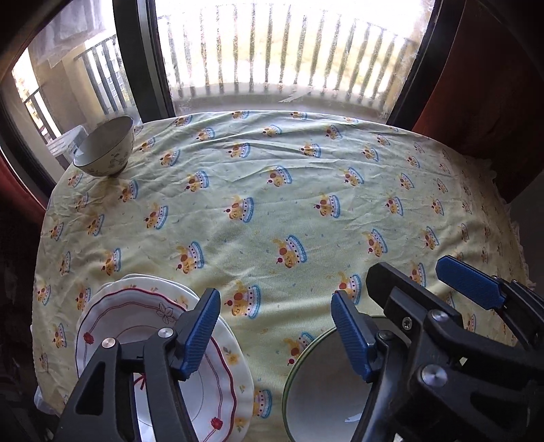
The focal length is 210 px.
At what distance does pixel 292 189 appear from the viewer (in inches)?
11.16

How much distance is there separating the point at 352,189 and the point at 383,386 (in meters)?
0.285

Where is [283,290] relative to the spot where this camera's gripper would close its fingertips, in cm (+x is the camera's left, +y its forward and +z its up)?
(-1.1, 9.1, -2.3)

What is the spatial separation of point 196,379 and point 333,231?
228mm

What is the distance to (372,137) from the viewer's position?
1.191 feet

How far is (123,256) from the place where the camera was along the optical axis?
8.61 inches

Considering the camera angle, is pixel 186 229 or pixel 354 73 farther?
pixel 354 73

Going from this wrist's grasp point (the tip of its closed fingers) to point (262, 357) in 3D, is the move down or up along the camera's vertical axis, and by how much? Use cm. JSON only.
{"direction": "down", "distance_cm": 8.7}

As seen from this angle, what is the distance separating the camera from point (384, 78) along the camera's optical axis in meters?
0.434

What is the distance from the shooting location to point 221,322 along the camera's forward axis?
0.166 m

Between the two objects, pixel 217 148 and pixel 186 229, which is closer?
pixel 186 229

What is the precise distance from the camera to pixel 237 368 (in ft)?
0.485

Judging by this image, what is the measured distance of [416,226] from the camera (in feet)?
0.906

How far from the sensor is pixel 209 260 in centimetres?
22.6

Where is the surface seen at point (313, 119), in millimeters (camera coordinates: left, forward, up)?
(-79, 370, 239)

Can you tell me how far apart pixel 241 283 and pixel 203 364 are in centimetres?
9.6

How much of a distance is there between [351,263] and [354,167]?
0.557ft

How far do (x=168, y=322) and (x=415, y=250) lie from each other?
0.322m

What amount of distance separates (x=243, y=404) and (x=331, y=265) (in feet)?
0.582

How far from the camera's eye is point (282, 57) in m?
0.410

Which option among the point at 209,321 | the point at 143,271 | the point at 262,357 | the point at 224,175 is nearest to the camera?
the point at 209,321

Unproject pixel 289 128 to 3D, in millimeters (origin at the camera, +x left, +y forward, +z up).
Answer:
(-28, 345, 199)

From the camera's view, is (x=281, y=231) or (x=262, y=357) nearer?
(x=262, y=357)

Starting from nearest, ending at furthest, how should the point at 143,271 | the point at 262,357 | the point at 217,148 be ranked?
1. the point at 262,357
2. the point at 143,271
3. the point at 217,148

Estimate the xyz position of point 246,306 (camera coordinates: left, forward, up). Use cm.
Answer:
(2.9, 21.1, -7.2)

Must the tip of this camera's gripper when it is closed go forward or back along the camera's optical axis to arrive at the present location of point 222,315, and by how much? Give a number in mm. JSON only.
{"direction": "forward", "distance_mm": 72}

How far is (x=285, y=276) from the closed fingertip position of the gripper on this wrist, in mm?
101
